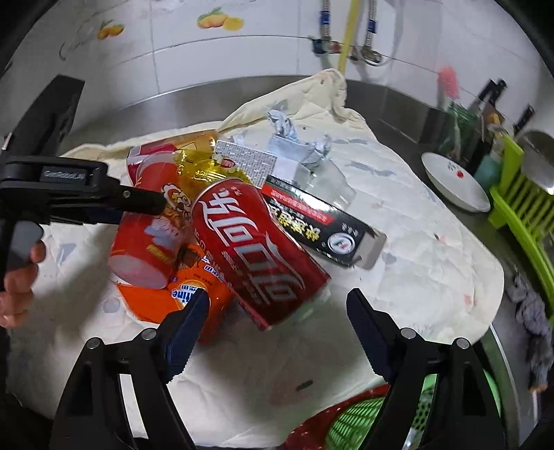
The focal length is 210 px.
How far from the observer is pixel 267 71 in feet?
1.273

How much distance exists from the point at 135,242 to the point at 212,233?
61 millimetres

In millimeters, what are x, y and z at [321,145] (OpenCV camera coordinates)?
(55, -108, 234)

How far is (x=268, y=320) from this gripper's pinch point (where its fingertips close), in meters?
0.017

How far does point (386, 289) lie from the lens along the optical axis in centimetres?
18.5

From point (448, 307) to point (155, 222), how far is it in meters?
0.300

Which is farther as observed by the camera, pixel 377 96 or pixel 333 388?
pixel 377 96

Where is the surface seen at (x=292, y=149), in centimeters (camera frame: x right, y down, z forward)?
(2.0, -10.5, 24.4)

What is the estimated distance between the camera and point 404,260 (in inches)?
8.09

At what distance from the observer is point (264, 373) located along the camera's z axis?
14.1 centimetres

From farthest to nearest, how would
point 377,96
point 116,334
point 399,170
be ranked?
point 377,96 > point 399,170 > point 116,334

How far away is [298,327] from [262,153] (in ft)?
0.569

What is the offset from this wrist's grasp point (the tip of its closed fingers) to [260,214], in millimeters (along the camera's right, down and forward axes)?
(-11, -51, 10)

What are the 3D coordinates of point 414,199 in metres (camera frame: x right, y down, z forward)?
(0.215, -0.056, 0.276)

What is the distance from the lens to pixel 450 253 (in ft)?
0.689

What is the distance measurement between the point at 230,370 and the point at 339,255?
0.138 m

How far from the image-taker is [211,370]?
0.139 meters

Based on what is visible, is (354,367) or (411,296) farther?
(411,296)

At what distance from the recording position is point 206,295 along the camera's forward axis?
0.105m

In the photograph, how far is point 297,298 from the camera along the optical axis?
12.2 centimetres

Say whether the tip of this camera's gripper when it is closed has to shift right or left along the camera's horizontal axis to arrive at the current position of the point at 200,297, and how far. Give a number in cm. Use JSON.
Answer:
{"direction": "left", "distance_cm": 3.9}

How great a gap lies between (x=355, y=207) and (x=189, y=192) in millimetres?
198

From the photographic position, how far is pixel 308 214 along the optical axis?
0.616 feet

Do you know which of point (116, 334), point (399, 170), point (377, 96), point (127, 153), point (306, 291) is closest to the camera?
point (306, 291)

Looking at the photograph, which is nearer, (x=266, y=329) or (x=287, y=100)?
(x=266, y=329)

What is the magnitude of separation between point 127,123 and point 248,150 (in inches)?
13.96

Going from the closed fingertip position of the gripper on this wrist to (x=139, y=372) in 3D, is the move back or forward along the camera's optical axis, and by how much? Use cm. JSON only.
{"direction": "back", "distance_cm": 8.1}
